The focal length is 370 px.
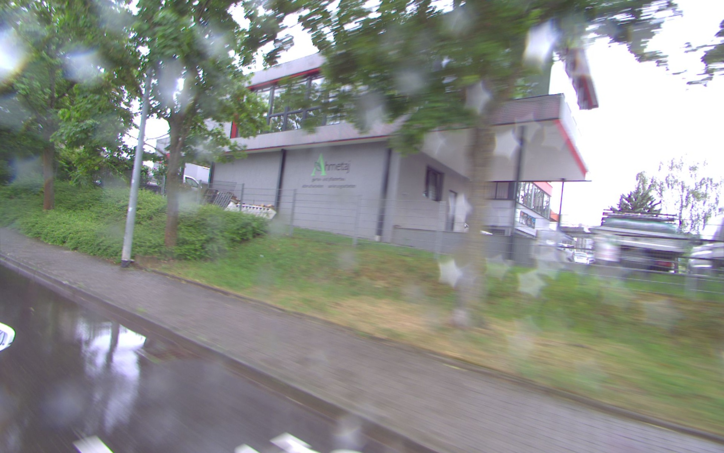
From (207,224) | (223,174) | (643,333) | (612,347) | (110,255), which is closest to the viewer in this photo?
(612,347)

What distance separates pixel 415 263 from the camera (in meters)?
9.07

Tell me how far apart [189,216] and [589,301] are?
11.3m

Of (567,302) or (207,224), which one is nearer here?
(567,302)

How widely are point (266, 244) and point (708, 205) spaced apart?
45.5m

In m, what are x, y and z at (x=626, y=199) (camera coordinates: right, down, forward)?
(27.78, -3.76, 39.32)

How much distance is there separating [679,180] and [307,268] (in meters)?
44.5

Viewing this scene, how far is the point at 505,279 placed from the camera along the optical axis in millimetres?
8126

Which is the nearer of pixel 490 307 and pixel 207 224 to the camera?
pixel 490 307

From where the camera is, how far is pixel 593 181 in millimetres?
15404

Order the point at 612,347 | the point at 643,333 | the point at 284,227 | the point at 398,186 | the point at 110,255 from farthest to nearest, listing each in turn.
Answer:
the point at 284,227
the point at 398,186
the point at 110,255
the point at 643,333
the point at 612,347

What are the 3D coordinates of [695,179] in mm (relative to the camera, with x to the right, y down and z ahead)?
(33238, -5530, 37248)

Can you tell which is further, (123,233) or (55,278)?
(123,233)

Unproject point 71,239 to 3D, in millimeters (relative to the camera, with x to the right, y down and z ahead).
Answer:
(-9049, 95, 11526)

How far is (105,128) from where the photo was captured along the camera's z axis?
33.2 feet

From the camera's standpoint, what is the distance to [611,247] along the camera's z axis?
6.09 m

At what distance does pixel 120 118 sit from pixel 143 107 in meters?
1.16

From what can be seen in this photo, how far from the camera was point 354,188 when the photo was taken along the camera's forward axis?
14.2m

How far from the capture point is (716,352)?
569cm

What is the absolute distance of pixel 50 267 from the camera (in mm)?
7966

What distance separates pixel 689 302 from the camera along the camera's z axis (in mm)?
6875

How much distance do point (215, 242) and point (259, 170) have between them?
7.55 metres

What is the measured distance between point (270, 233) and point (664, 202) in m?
45.7
